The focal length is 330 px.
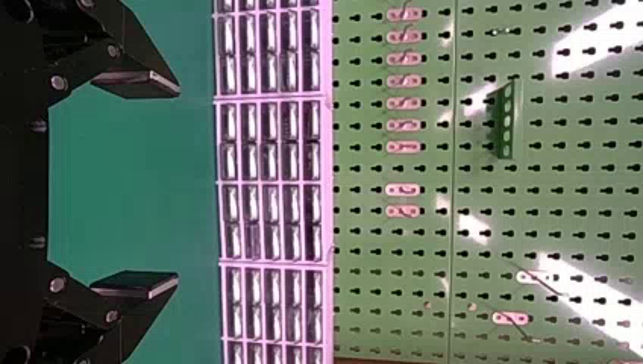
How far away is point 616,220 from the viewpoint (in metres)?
0.706

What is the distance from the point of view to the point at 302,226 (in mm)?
644

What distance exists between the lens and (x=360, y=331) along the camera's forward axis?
81.0 centimetres

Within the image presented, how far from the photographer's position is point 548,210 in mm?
724

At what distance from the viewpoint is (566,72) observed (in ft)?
2.303

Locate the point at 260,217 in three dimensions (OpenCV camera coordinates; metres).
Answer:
(-0.126, 0.065, 0.657)

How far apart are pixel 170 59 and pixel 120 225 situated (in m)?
0.269

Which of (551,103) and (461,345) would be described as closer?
(551,103)

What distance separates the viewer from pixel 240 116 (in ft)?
2.124

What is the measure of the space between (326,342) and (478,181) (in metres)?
0.485

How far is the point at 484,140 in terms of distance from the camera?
734 mm

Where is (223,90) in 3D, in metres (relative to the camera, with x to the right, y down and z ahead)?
(-0.199, -0.190, 0.655)

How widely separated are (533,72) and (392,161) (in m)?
0.361

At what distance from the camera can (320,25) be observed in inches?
24.29

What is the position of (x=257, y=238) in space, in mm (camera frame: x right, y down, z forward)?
(-134, 110, 667)

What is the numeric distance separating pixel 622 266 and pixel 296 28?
858 mm

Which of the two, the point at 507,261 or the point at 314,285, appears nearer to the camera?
the point at 314,285

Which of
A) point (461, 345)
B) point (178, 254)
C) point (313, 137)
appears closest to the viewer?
point (178, 254)

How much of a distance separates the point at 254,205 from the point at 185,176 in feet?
0.492

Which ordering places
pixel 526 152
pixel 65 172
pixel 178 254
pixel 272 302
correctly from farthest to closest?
pixel 526 152 > pixel 272 302 > pixel 178 254 > pixel 65 172

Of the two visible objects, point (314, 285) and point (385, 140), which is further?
point (385, 140)

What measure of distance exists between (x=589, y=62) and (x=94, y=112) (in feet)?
2.983

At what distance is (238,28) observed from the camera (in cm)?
64.2
